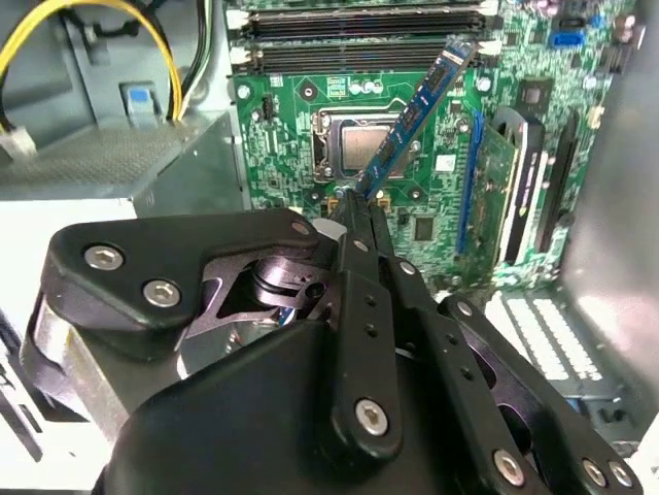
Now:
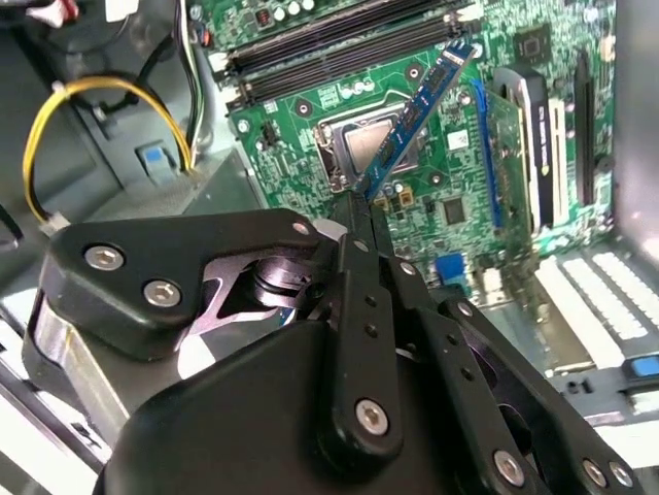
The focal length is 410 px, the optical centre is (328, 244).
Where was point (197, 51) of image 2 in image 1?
[216, 1]
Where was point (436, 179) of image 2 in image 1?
[415, 195]
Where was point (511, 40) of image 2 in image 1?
[517, 84]
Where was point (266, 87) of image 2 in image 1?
[277, 59]
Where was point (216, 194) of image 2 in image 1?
[200, 154]
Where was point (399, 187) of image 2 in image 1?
[379, 193]
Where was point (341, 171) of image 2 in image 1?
[328, 163]
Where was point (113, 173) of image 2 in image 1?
[89, 102]
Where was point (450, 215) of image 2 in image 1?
[419, 231]
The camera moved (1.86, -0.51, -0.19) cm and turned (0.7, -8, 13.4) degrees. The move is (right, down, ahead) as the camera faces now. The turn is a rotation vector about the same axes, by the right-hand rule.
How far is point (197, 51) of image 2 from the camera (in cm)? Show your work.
Match in image 1: (216, 1)
Lens distortion: small
Corrected for the turn = (216, 1) rotated by (-0.7, 8, -13.4) degrees = (226, 41)
Disparity in x = 226 - 197 = 29 px
Pixels from centre = 226 - 328 = -102 px
Depth = (focal length × move right - pixels from centre × move ahead) / disparity = (410 × 1.86 - (-102) × (-0.19)) / 29 = (762.6 - 19.38) / 29 = 743.22 / 29 = 25.6 cm
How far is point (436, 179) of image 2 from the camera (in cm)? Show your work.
Match in image 1: (415, 195)
Lens distortion: small
Corrected for the turn = (415, 195) rotated by (-0.7, 8, -13.4) degrees = (462, 172)
Disparity in x = 462 - 436 = 26 px
Pixels from centre = 462 - 328 = 134 px
Depth = (focal length × move right - pixels from centre × move ahead) / disparity = (410 × 1.86 - 134 × (-0.19)) / 26 = (762.6 - (-25.46)) / 26 = 788.06 / 26 = 30.3 cm
